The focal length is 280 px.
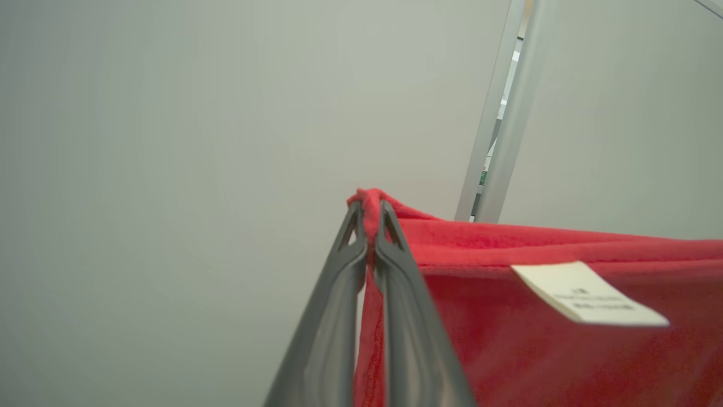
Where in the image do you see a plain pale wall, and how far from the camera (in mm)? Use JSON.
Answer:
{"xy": [169, 141], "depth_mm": 373}

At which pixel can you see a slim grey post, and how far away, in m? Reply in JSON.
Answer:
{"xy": [509, 113], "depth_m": 0.429}

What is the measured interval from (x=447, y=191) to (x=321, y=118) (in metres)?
0.22

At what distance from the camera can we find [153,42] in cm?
34.5

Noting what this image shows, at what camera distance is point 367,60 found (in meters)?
0.39

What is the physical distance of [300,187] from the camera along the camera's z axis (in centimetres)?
41.1

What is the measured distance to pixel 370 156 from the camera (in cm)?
41.7

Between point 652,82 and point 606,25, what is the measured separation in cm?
13.6

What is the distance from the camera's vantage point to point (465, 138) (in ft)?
1.40

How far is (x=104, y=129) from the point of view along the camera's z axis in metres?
0.36

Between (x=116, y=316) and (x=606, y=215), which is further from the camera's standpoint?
(x=606, y=215)

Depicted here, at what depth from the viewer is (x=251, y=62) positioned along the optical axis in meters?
0.37

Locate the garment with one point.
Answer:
(537,351)

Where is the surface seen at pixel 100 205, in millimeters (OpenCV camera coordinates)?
(-376, 19, 374)

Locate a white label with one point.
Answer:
(588, 294)

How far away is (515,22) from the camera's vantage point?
402 mm

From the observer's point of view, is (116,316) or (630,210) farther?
(630,210)

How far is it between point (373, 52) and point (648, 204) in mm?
575

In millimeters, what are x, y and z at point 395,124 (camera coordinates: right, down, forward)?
(49, -103, 413)

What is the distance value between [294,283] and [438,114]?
34.6cm

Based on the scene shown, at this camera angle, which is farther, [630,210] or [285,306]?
[630,210]
